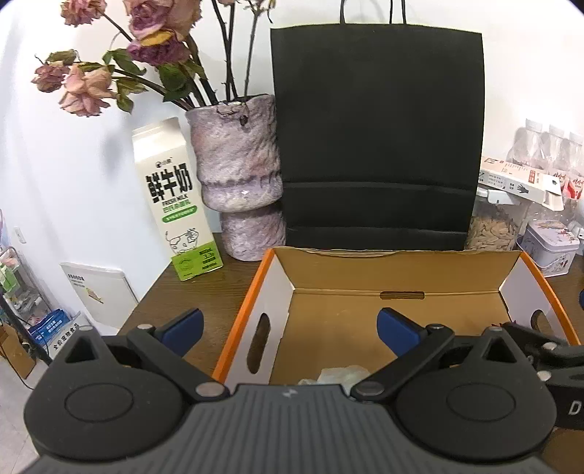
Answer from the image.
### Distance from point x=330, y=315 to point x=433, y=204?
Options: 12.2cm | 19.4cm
19.4cm

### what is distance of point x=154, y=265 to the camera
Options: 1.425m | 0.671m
0.671m

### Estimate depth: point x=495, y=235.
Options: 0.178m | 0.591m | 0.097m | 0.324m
0.324m

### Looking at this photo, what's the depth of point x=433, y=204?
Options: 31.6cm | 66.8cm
31.6cm

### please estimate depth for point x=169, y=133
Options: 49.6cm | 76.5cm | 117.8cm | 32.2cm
32.2cm

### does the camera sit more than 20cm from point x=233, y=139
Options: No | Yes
Yes

